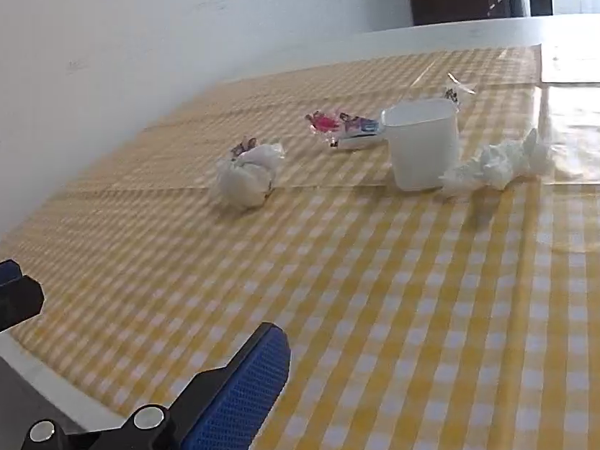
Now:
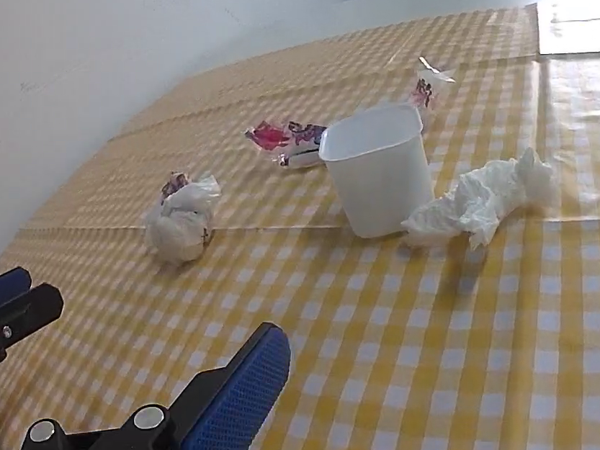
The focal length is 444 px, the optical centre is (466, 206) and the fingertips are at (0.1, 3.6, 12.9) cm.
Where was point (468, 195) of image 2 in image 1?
[489, 158]
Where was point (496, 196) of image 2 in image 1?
[509, 160]
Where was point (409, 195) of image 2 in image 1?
[445, 157]
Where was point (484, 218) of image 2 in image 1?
[502, 169]
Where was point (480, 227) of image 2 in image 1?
[500, 175]
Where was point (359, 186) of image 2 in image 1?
[406, 150]
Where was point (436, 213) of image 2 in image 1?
[465, 170]
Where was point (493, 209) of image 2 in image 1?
[507, 167]
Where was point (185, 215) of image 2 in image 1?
[256, 168]
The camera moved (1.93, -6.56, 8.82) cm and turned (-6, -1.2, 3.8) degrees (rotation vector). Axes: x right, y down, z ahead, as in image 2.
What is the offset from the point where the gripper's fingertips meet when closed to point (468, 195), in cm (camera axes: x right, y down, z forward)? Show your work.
In image 1: (489, 158)
Lens distortion: small
Without the rotation = (489, 158) rotated by (6, 1.2, -3.8) degrees = (494, 108)
Parallax in y = 108 - 195 = -87 px
Pixels from centre = 108 - 206 = -98 px
Depth = (focal length · move down - pixels from centre · move ahead) / parallax = (444 · (-6.56) - (-98) · 8.82) / (-87) = (-2912.64 - (-864.36)) / (-87) = -2048.28 / (-87) = 23.5 cm
Right of the camera = (x - centre x) · depth / focal length = (468 - 466) · 23.5 / 444 = 0.1 cm
Down from the camera = (y - centre y) · depth / focal length = (195 - 206) · 23.5 / 444 = -0.6 cm
From the fingertips = (right, down, depth) - fingertips = (0.1, -0.6, 23.5) - (0.1, 3.6, 12.9) = (0.0, -4.2, 10.6) cm
Is that point where the fingertips would close? no
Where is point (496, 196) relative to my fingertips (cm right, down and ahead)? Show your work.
In image 1: (509, 160)
Lens distortion: small
Without the rotation = (509, 160) rotated by (6, 1.2, -3.8) degrees = (514, 109)
Parallax in y = 109 - 196 = -87 px
Pixels from centre = 109 - 206 = -97 px
Depth = (focal length · move down - pixels from centre · move ahead) / parallax = (444 · (-6.56) - (-97) · 8.82) / (-87) = (-2912.64 - (-855.54)) / (-87) = -2057.1 / (-87) = 23.6 cm
Right of the camera = (x - centre x) · depth / focal length = (496 - 466) · 23.6 / 444 = 1.6 cm
Down from the camera = (y - centre y) · depth / focal length = (196 - 206) · 23.6 / 444 = -0.5 cm
From the fingertips = (right, down, depth) - fingertips = (1.6, -0.5, 23.6) - (0.1, 3.6, 12.9) = (1.5, -4.1, 10.7) cm
Is that point where the fingertips would close? no
